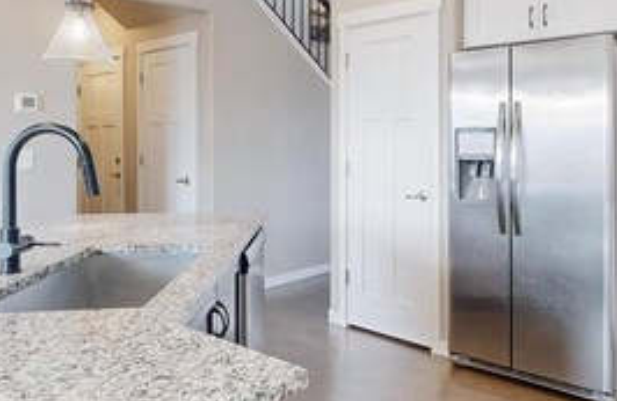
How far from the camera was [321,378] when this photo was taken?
318 centimetres

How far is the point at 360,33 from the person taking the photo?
12.8 ft

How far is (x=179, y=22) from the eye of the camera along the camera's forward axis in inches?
203

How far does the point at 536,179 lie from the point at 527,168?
0.08 meters

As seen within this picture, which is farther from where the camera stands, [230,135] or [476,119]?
[230,135]

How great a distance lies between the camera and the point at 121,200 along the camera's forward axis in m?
5.86

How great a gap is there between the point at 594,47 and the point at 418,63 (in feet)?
3.87

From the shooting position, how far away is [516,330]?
2921 millimetres

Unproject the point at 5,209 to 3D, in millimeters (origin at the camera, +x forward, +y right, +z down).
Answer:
(1608, -736, 23)

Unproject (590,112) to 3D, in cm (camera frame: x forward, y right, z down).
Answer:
(259, 135, -42)

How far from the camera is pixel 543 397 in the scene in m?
2.77

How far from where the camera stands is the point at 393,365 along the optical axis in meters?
3.34

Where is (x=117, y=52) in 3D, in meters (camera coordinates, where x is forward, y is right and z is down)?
(5.79, -1.70, -1.38)

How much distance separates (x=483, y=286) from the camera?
3059 mm

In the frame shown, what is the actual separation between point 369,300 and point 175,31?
2906 millimetres

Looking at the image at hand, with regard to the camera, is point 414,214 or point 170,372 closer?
point 170,372

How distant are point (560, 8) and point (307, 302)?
294 centimetres

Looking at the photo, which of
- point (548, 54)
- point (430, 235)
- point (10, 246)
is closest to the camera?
point (10, 246)

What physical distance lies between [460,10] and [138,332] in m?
2.94

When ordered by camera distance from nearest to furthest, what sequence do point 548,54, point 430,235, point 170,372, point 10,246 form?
point 170,372 < point 10,246 < point 548,54 < point 430,235

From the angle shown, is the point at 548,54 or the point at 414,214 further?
the point at 414,214

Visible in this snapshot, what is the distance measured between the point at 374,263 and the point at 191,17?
2629 millimetres

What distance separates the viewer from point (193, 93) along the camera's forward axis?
509 centimetres
